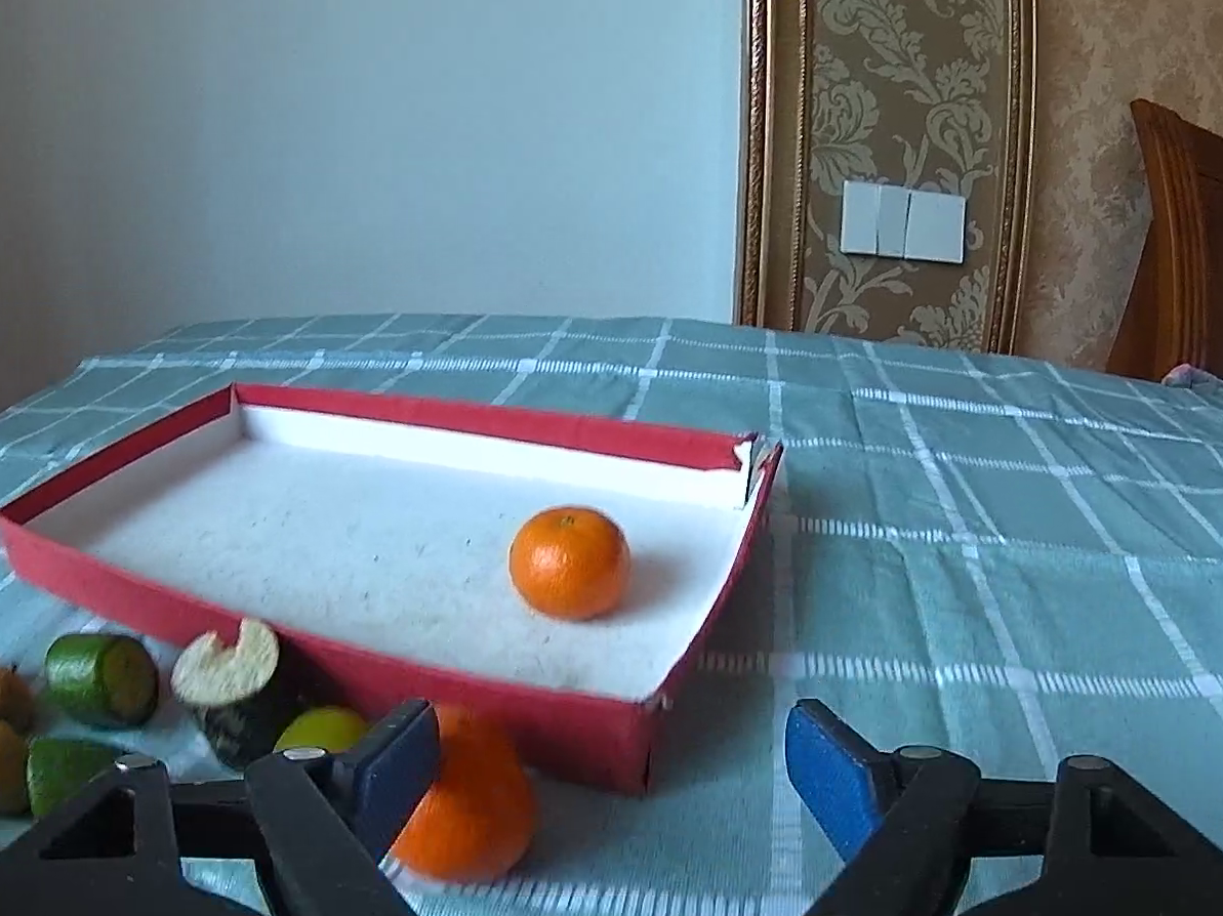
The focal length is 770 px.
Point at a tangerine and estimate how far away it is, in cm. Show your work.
Position in the image: (568, 561)
Edge pixels: (507, 564), (630, 564)
Apparent span = 630 - 507 = 123 px
Actual span ~ 4.4 cm
Depth = focal length * actual span / apparent span = 770 * 4.4 / 123 = 27.5 cm
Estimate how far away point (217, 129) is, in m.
0.784
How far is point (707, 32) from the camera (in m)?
0.792
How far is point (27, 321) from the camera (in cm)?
85.0
